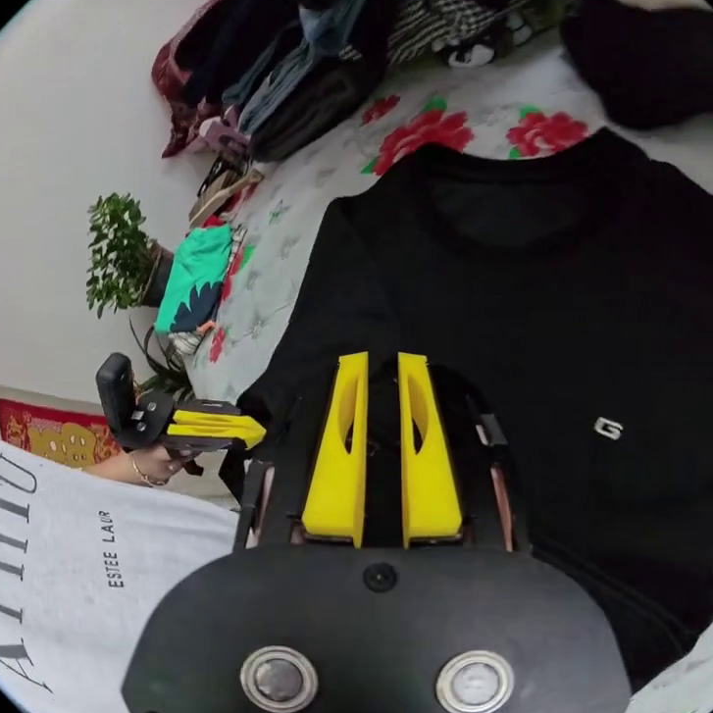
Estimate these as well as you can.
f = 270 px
What is the distance between the surface at (x=266, y=204) and the surface at (x=509, y=278), measured point to point?
a) 2.35 m b) 0.57 m c) 1.15 m d) 0.28 m
b

How much is the distance from the surface at (x=538, y=252) to the surface at (x=492, y=304)?
a) 0.05 m b) 0.13 m c) 0.08 m
a

Which is at less depth: the surface at (x=266, y=204) or the surface at (x=492, y=304)?
a) the surface at (x=266, y=204) b) the surface at (x=492, y=304)
b

